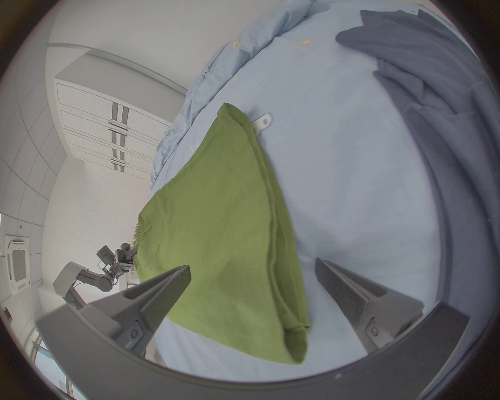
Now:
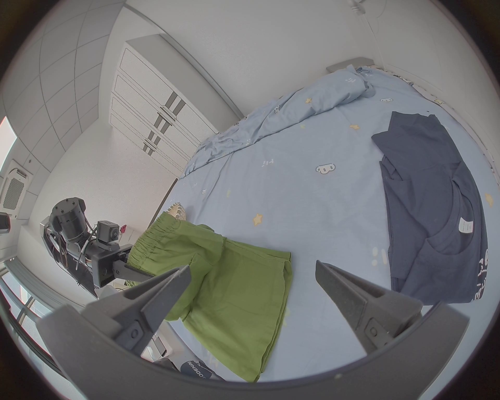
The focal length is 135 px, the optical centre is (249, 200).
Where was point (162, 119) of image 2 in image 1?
[117, 133]
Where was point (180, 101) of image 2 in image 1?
[123, 109]
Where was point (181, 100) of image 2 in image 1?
[124, 107]
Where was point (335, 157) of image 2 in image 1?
[272, 100]
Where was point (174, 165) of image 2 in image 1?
[149, 173]
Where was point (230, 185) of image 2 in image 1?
hidden
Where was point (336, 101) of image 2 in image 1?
[273, 28]
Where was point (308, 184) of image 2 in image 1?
hidden
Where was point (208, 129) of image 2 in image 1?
[162, 126]
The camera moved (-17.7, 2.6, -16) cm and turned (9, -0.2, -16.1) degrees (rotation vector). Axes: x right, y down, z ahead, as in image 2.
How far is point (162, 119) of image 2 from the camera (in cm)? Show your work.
Match in image 1: (117, 133)
Lens distortion: too large to triangulate
Depth ≈ 131.6 cm
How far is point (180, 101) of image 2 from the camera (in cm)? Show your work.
Match in image 1: (123, 109)
Lens distortion: too large to triangulate
Depth ≈ 109.0 cm
